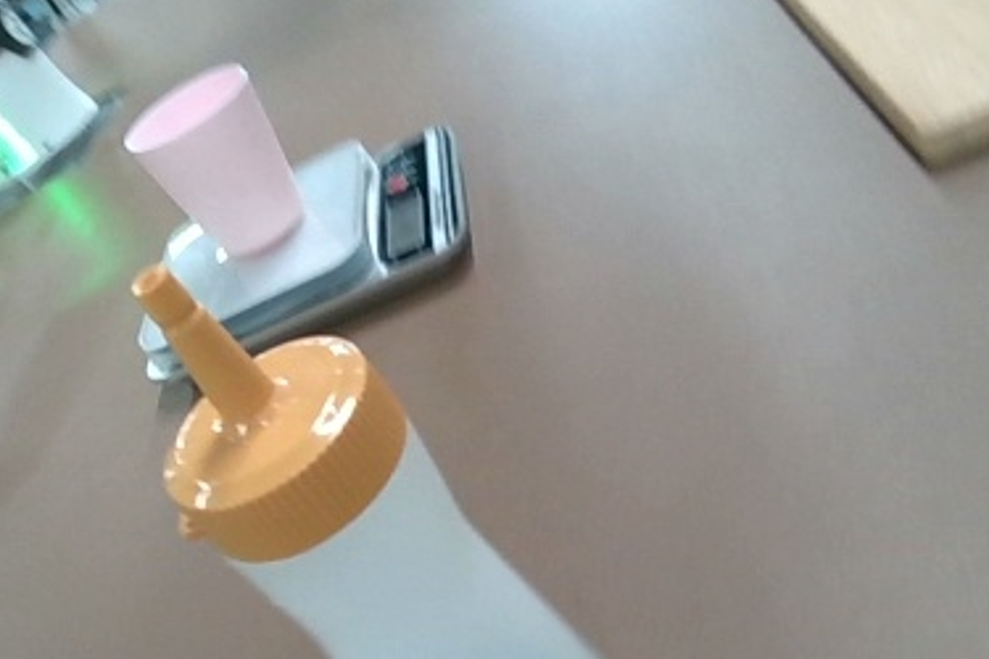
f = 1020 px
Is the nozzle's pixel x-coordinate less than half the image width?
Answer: Yes
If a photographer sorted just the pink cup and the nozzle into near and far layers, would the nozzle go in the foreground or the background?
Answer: The foreground
